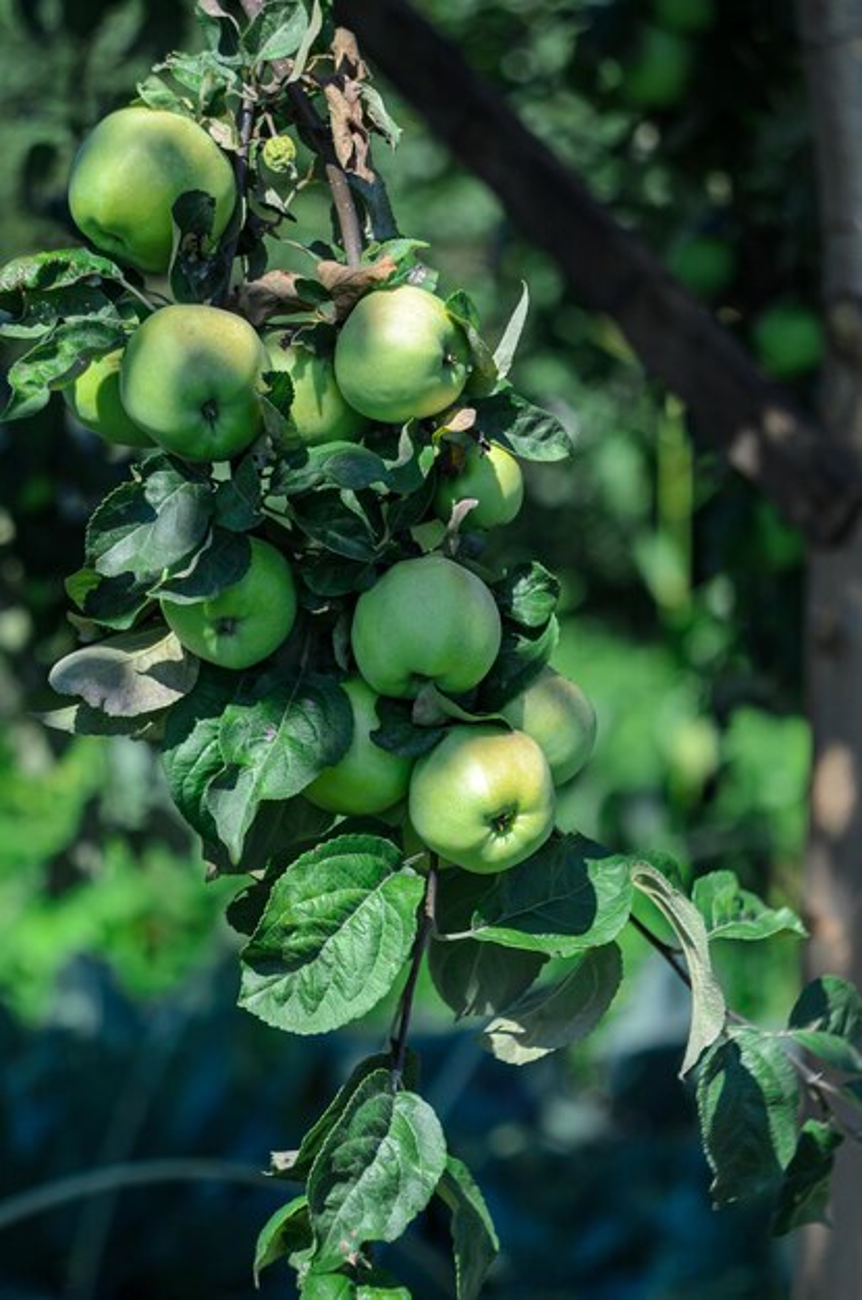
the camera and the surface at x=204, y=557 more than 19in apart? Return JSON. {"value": true}
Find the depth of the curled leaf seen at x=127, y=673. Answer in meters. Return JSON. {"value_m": 1.194}
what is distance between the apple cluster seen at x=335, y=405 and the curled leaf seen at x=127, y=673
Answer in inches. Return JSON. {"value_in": 5.7}
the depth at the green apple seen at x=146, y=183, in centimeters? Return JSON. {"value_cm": 116.0}
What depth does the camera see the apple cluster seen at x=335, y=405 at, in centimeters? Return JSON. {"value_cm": 118.7}
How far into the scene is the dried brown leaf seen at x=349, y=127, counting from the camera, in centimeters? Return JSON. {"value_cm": 122.2}
